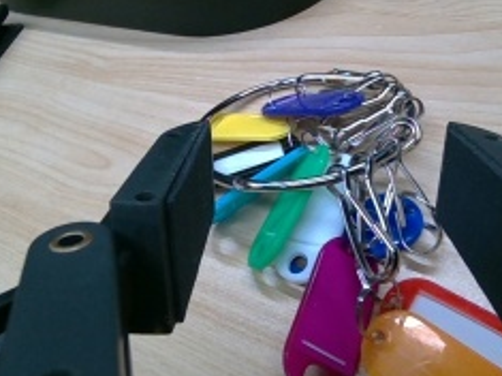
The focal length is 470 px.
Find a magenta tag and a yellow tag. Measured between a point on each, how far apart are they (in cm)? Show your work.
Magenta tag: pixel (323, 338), depth ≈ 12.4 cm
Yellow tag: pixel (417, 362), depth ≈ 11.6 cm
Difference across the image ≈ 2.3 cm
Depth difference = 12.4 - 11.6 = 0.8 cm
Distance = √(difference across the image² + depth difference²) = √(2.3² + 0.8²) = 2.4 cm
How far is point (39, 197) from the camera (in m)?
0.197
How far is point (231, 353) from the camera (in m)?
0.138
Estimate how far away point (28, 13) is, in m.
0.324
